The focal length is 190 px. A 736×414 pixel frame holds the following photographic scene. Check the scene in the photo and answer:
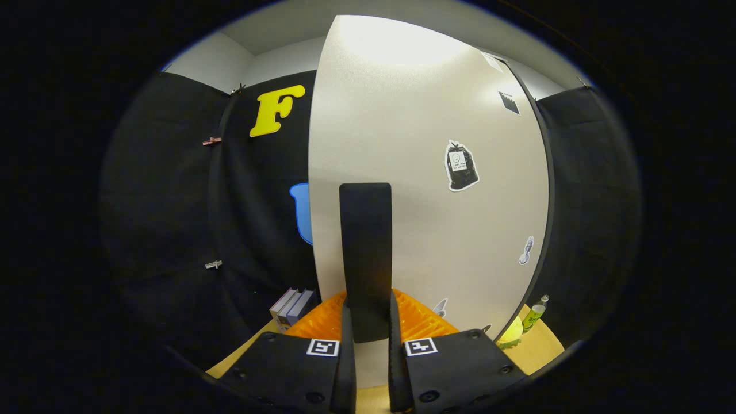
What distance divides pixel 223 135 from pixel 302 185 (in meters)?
0.583

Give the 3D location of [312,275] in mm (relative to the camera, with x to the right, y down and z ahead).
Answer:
(-262, 306, 755)

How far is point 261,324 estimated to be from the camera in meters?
0.752

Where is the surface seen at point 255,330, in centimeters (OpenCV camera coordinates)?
(-68.0, 77.2, 72.8)

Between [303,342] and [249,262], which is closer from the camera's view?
[303,342]

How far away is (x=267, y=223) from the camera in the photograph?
718 millimetres

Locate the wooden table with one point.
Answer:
[540, 350]

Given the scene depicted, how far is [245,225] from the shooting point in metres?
0.709

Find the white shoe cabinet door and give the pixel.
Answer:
(414, 144)

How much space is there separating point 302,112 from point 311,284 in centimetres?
87.5

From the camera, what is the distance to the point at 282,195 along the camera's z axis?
70.7 cm

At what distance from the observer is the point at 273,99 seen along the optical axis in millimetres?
654

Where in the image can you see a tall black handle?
[365, 242]

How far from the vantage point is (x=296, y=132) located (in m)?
0.677

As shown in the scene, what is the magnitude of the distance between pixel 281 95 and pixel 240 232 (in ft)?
2.543

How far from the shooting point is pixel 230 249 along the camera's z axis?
2.311 feet

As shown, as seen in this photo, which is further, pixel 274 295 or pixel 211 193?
pixel 274 295

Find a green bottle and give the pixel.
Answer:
(536,313)

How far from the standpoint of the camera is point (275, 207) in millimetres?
712

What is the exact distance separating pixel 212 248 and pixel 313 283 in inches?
21.45

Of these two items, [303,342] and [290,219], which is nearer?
[303,342]

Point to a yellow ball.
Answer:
(510,332)
